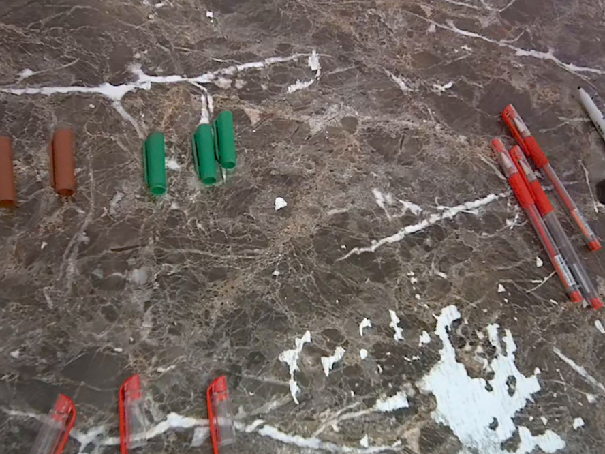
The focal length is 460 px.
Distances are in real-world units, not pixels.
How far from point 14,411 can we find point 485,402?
0.297 metres

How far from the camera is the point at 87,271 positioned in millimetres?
273

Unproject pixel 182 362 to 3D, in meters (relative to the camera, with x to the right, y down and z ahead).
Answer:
(-0.073, 0.077, 0.271)

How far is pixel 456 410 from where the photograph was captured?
31.8 cm

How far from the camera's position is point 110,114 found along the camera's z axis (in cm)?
32.2

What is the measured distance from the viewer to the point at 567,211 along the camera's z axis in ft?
1.427

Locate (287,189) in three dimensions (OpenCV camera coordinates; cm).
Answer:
(-1.3, -2.6, 34.6)

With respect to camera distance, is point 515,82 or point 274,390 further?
point 515,82

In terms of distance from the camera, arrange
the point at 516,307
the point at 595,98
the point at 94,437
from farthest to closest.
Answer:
the point at 595,98 → the point at 516,307 → the point at 94,437

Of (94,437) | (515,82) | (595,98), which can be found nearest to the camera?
(94,437)

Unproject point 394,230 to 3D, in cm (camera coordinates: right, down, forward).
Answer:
(7.1, 0.3, 36.4)

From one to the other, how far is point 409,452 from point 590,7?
0.591 meters

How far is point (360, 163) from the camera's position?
1.245ft

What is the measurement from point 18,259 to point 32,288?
0.77 inches

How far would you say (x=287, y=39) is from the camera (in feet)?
1.346

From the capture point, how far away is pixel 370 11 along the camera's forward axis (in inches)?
18.30

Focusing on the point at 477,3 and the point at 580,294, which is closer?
the point at 580,294

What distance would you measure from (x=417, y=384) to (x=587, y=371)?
0.156 m

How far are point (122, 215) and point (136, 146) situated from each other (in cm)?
5.2

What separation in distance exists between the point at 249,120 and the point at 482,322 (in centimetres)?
23.2

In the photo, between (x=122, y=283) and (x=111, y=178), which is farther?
(x=111, y=178)

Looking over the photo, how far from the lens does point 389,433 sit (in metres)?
0.296

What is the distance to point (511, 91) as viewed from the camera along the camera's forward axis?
48.7cm
